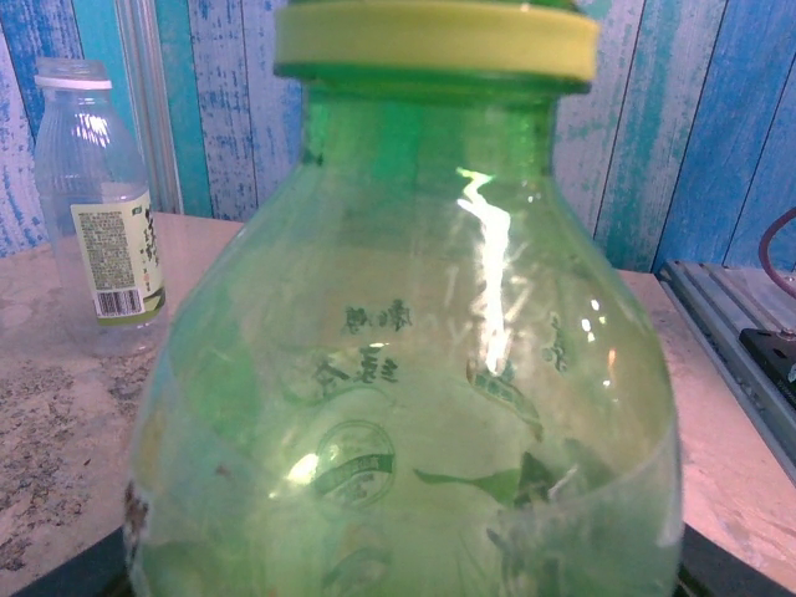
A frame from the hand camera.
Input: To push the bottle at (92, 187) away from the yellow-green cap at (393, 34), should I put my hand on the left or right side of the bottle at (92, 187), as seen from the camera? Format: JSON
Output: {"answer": "right"}
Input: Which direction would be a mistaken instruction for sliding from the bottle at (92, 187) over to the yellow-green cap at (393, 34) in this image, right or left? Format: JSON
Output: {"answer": "left"}
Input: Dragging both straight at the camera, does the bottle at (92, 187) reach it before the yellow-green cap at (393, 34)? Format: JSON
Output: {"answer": "no"}
